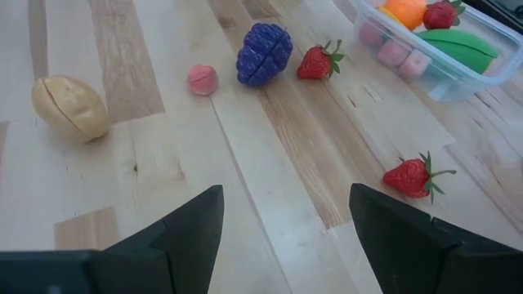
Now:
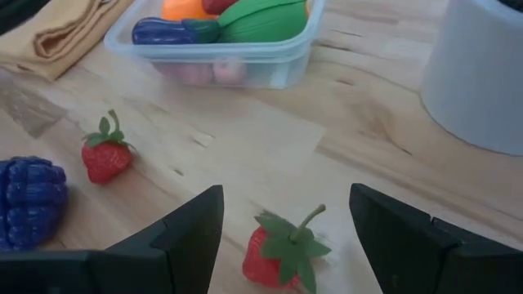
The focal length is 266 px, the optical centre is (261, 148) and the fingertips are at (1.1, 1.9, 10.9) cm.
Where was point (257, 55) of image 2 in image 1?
[452, 67]
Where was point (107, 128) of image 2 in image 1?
[331, 48]
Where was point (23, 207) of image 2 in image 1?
[272, 59]
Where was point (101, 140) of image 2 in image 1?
[329, 53]
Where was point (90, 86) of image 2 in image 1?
[299, 9]
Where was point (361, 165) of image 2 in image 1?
[469, 172]
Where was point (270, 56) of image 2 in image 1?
[460, 74]
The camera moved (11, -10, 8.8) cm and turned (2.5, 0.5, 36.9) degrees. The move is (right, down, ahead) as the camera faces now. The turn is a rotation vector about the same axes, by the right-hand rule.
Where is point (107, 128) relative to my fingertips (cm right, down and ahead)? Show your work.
Same point in image 1: (331, 48)
Lens distortion: small
With the camera's turn undone = (331, 48) rotated by (-2.5, -0.5, -36.9) degrees = (258, 40)
Parallax in x = 258 - 107 = 151 px
Pixels from centre = 258 - 261 = -3 px
Depth = (focal length × move right - pixels from centre × move ahead) / parallax = (266 × 11 - (-3) × 8.8) / 151 = (2926 - (-26.4)) / 151 = 2952.4 / 151 = 19.6 cm
Right of the camera ≈ -11.5 cm
Down from the camera ≈ -1.5 cm
Offset = (right, down, depth) - fingertips = (-11.5, -1.5, 19.6) - (1.1, 1.9, 10.9) = (-12.6, -3.4, 8.7) cm
Is that point where the fingertips would close? no
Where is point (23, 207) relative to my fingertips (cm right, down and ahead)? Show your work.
Same point in image 1: (272, 59)
Lens distortion: small
With the camera's turn undone = (272, 59) rotated by (-2.5, -0.5, -36.9) degrees = (218, 83)
Parallax in x = 218 - 23 = 195 px
Pixels from centre = 218 - 261 = -43 px
Depth = (focal length × move right - pixels from centre × move ahead) / parallax = (266 × 11 - (-43) × 8.8) / 195 = (2926 - (-378.4)) / 195 = 3304.4 / 195 = 16.9 cm
Right of the camera ≈ -15.3 cm
Down from the camera ≈ 3.8 cm
Offset = (right, down, depth) - fingertips = (-15.3, 3.8, 16.9) - (1.1, 1.9, 10.9) = (-16.4, 1.9, 6.0) cm
Is that point where the fingertips would close? no
